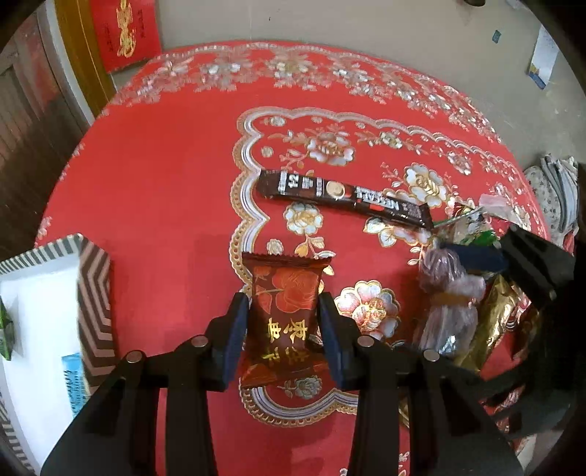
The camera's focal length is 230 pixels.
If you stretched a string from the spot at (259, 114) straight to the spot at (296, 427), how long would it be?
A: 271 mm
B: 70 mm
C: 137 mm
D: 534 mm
A: 271 mm

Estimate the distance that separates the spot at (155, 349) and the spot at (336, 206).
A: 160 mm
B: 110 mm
A: 160 mm

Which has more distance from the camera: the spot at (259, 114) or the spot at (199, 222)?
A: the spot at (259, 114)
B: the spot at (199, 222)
A: the spot at (259, 114)

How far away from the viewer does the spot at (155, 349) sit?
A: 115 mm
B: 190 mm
A: 115 mm

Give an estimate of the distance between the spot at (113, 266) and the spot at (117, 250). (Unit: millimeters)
13 mm

